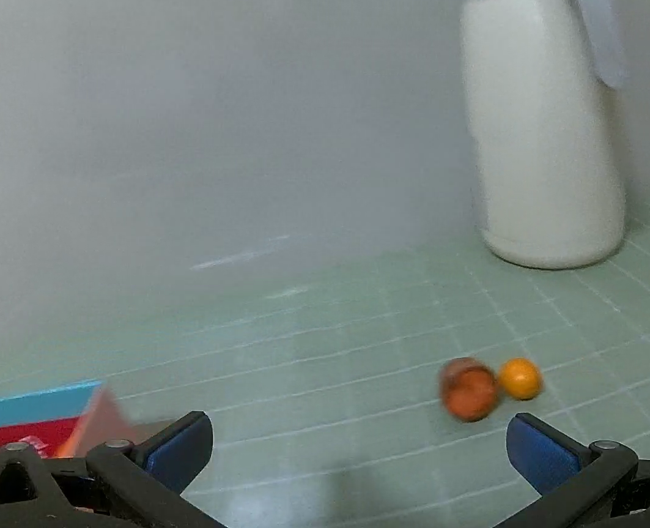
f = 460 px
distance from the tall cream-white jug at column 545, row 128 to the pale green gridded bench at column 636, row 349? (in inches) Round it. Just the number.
6

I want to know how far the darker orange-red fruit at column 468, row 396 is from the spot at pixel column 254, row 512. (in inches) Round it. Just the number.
5

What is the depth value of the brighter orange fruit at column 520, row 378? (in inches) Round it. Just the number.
8

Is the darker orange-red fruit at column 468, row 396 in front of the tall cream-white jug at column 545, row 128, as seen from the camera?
Yes.

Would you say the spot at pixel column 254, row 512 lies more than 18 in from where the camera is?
No.

